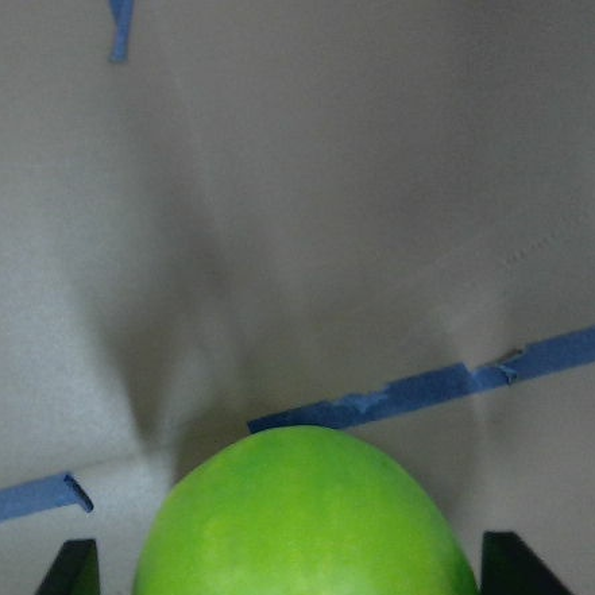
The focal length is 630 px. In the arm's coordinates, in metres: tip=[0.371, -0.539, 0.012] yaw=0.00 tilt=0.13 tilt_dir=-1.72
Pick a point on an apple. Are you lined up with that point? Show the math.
Apple: pixel (300, 540)
Spot straight below the gripper: (282, 513)
Error right in the image ~ 0.001 m
Error up in the image ~ 0.022 m (as if seen from straight overhead; perspective puts the point's pixel below the landing spot)
Image right, in the arm's axes = (cos(yaw), sin(yaw)) = (cos(0.00), sin(0.00)) = (1.000, 0.000)
Image up, in the arm's axes = (-sin(yaw), cos(yaw)) = (0.000, 1.000)
Move = error right * image right + error up * image up = 0.001 * (1.000, 0.000) + 0.022 * (0.000, 1.000) = (0.001, 0.022) m
Goal = tip + move = (0.371, -0.539) + (0.001, 0.022) = (0.372, -0.517) m
Length of the move = sqrt(0.001**2 + 0.022**2) = 0.022 m
Lined up (within 0.02 m)? 0.022 >= 0.02, so no
